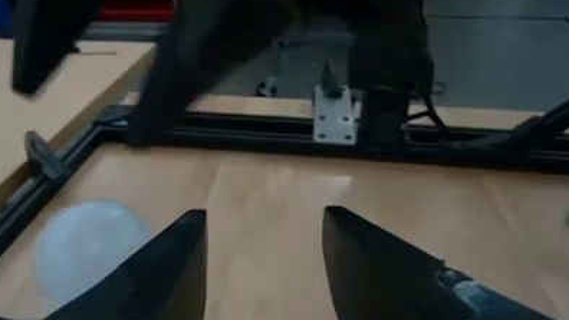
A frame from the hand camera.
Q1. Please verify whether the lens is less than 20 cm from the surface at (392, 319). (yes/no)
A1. Yes

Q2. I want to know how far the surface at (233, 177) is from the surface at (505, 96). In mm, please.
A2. 2607

